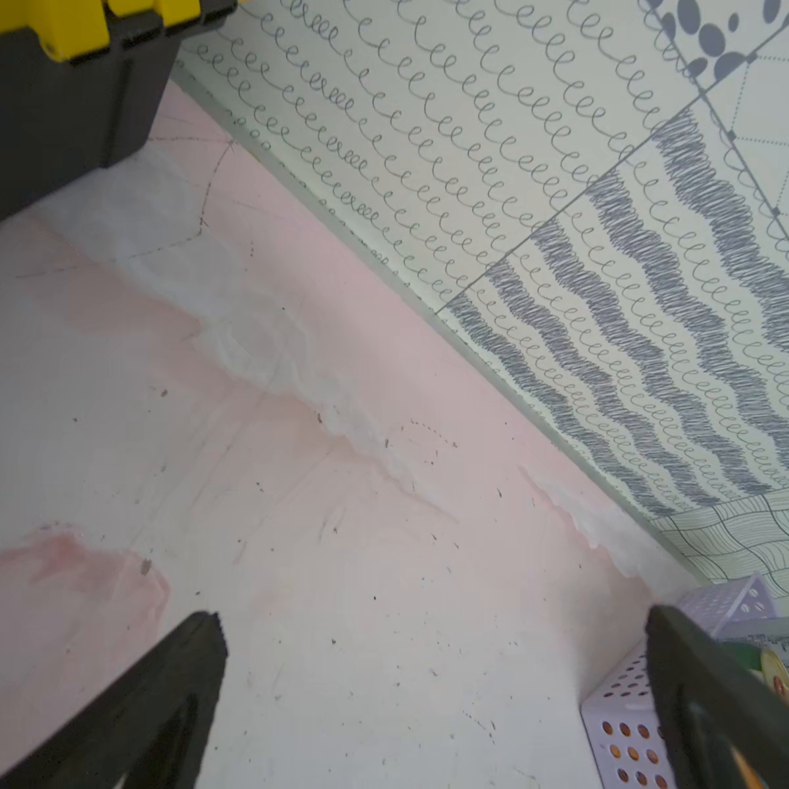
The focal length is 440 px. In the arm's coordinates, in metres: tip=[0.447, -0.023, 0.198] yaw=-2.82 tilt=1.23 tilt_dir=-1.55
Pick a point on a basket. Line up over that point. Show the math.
Basket: pixel (623, 724)
Going straight down, the gripper lands at: (187, 694)
Offset right in the picture ≈ 0.307 m
Offset up in the picture ≈ -0.008 m
Picture right, in the arm's axes = (cos(yaw), sin(yaw)) = (cos(-2.82), sin(-2.82)) = (-0.949, -0.316)
Picture up, in the arm's axes = (-sin(yaw), cos(yaw)) = (0.316, -0.949)
Move = offset right · picture right + offset up · picture up = 0.307 · (-0.949, -0.316) + (-0.008) · (0.316, -0.949) = (-0.294, -0.089) m
Goal = tip + move = (0.447, -0.023) + (-0.294, -0.089) = (0.153, -0.112) m
Length of the move = √((-0.294)² + (-0.089)²) = 0.307 m
Lined up before the move (within 0.02 m)? 0.307 ≥ 0.02, so no
